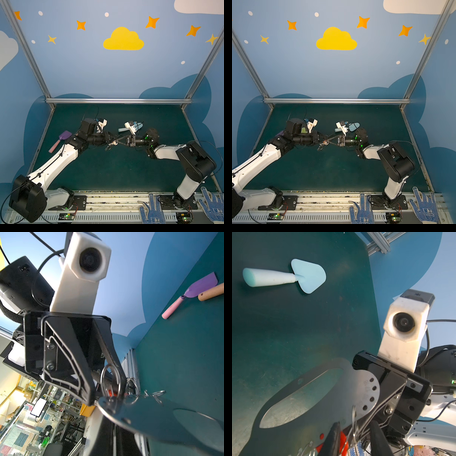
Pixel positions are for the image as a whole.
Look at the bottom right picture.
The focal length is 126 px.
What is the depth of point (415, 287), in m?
0.593
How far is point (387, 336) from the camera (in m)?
0.142
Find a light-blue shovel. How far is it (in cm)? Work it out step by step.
Location: (286, 277)
Edge pixels: (243, 269), (325, 279)
Size in the image = √((325 - 243)² + (279 - 269)²) = 83 px
Real size ≈ 18.3 cm
Distance = focal length · real size / size in the image = 126 · 18.3 / 83 = 27.8 cm
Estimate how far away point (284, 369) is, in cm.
26.6
